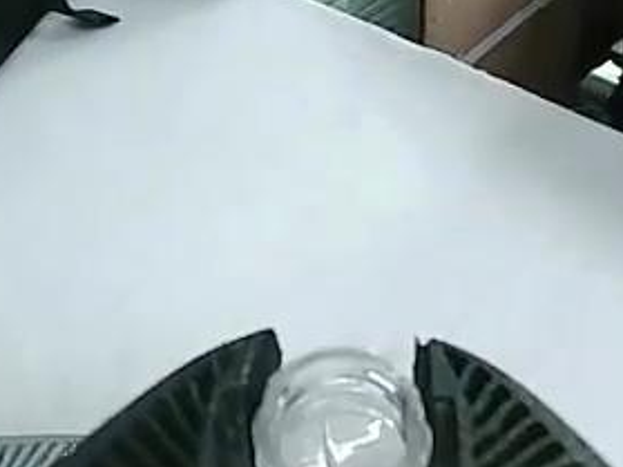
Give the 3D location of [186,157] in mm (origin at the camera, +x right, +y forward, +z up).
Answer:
(-73, 596, 45)

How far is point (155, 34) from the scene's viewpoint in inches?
27.34

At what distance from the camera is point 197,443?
0.362 ft

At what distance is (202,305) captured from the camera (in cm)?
51.0

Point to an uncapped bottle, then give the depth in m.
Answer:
[338, 448], 0.130 m

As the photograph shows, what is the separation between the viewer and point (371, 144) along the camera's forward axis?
59.9 cm

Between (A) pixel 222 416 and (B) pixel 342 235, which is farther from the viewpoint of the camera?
(B) pixel 342 235

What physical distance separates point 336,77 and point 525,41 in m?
1.047

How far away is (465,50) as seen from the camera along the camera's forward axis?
1.504 metres

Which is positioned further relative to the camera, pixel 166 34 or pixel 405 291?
pixel 166 34

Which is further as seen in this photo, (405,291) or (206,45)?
(206,45)

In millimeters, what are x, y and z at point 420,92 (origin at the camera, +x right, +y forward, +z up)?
(70, 636, 90)

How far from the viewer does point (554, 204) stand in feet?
1.816

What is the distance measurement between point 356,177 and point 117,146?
0.474 ft

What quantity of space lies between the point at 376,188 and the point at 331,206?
2.9cm

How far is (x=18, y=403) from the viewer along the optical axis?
470 millimetres

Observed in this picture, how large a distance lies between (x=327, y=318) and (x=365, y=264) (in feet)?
0.136

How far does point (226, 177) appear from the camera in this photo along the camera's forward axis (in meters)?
0.583
